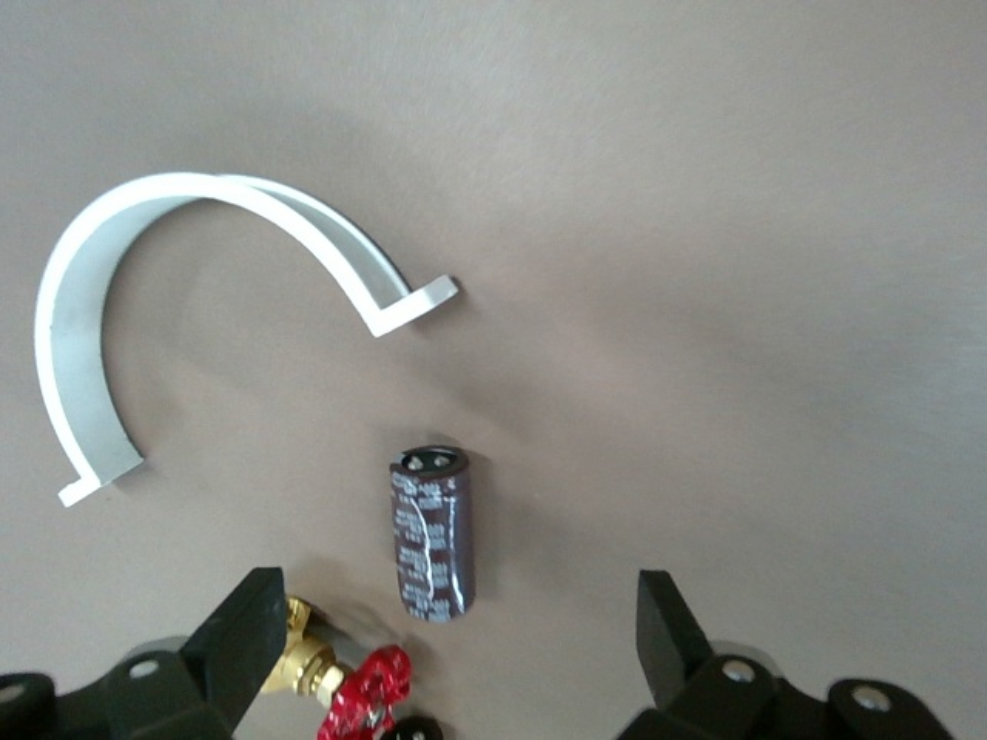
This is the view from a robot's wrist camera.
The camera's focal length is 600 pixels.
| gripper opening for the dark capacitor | 29 millimetres |
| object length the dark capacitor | 66 millimetres |
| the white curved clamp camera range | 243 millimetres |
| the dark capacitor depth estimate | 216 millimetres |
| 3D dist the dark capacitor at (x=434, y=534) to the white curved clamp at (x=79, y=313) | 173 millimetres |
